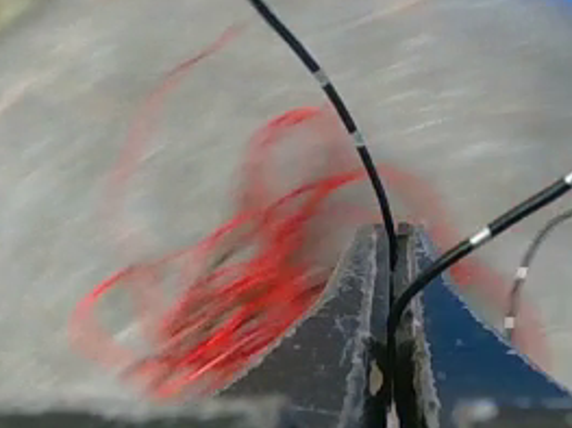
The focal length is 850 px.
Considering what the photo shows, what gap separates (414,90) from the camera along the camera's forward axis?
1.333ft

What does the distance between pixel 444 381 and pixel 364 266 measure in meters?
0.042

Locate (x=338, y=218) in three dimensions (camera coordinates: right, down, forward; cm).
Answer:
(2.6, 0.2, 41.4)

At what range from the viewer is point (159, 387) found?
44.3cm

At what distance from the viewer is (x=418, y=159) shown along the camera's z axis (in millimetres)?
400

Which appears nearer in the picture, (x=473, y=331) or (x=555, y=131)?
(x=473, y=331)

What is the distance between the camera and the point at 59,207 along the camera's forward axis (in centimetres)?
48.7

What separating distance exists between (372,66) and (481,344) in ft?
1.104

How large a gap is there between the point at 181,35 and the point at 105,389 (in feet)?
0.623

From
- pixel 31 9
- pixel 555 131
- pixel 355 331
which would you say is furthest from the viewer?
pixel 31 9

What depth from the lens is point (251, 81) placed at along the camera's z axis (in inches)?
17.57

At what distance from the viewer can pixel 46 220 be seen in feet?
1.606

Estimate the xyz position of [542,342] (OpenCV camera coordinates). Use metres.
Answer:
(0.112, 0.056, 0.364)

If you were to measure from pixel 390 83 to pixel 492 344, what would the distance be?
12.97 inches

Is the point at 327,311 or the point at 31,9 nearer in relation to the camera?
the point at 327,311

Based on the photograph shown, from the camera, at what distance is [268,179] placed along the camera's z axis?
43.4 cm

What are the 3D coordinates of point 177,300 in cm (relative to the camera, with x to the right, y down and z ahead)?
(-5.3, 4.3, 44.6)

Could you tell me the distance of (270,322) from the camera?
423 mm

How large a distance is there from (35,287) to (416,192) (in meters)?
0.220

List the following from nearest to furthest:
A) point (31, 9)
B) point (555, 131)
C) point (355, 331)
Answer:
point (355, 331)
point (555, 131)
point (31, 9)

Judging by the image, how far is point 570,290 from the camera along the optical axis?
36.1cm

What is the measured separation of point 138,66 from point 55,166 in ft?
0.239
